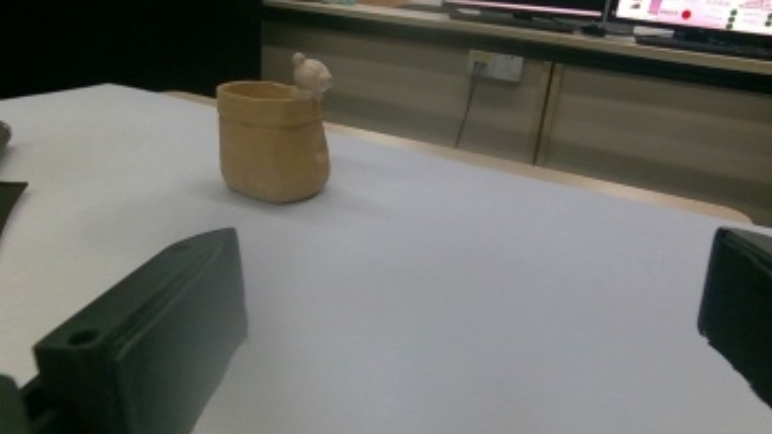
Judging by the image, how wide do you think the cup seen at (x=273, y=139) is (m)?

0.078 m

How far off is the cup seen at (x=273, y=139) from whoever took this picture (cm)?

33.9 cm

